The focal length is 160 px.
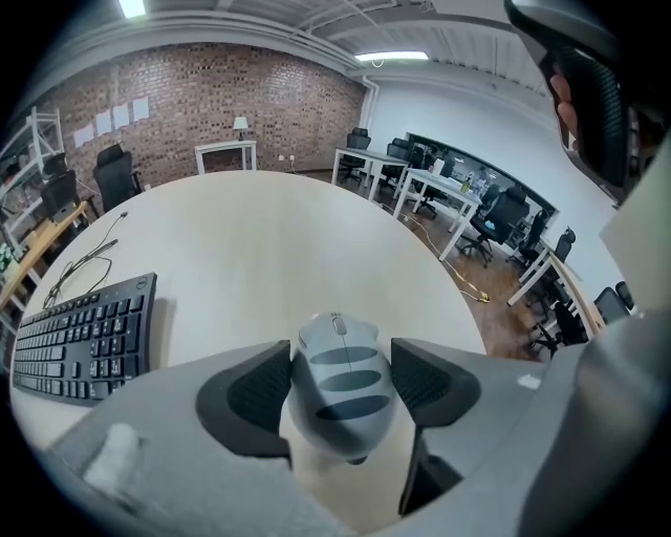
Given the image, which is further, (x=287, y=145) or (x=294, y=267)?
(x=287, y=145)

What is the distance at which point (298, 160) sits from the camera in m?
2.88

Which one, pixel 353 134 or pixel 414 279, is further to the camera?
pixel 353 134

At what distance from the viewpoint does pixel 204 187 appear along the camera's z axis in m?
0.35

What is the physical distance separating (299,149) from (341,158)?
87.4 cm

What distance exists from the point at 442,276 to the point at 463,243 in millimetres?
2522

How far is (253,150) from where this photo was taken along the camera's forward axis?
1756mm

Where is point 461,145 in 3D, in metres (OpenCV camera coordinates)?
(2.376, -2.265, 2.095)

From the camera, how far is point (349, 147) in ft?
9.34

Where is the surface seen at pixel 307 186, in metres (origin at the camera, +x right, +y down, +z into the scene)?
(-0.085, -0.223, 0.420)

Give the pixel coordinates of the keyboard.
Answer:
(82, 339)

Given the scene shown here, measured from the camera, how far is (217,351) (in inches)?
3.95

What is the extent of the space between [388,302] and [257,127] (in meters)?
3.21

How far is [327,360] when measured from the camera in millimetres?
74

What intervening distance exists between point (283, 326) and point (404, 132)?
4.18 meters

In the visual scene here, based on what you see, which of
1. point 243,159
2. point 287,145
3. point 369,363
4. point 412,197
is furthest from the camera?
point 412,197

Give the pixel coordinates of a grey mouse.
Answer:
(340, 379)

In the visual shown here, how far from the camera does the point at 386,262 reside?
220 mm

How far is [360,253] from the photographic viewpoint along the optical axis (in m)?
0.23
